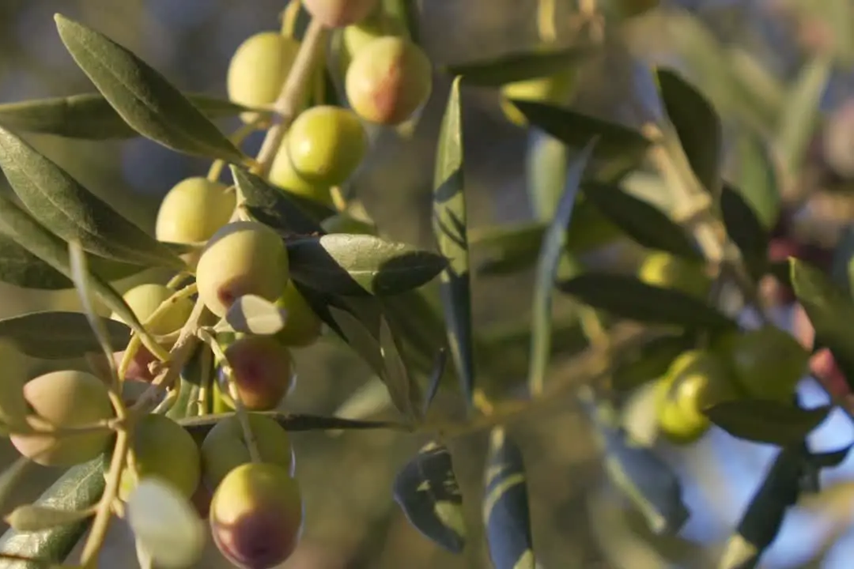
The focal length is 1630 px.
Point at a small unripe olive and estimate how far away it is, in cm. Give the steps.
Location: (66, 413)
Opposite edges: (48, 465), (82, 371)
Size in the image = √((82 - 48)² + (465 - 371)²) = 100 px
Physical size ≈ 1.6 cm
Depth = focal length × physical size / size in the image = 1630 × 1.6 / 100 = 26.1 cm
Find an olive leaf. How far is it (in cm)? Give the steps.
Location: (453, 238)
Opposite edges: (453, 83), (468, 402)
Size in the image = √((468 - 453)² + (402 - 83)²) = 319 px
Physical size ≈ 6.2 cm
Depth = focal length × physical size / size in the image = 1630 × 6.2 / 319 = 31.7 cm
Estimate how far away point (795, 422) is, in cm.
32.3
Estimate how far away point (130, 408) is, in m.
0.267
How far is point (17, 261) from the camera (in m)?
0.301
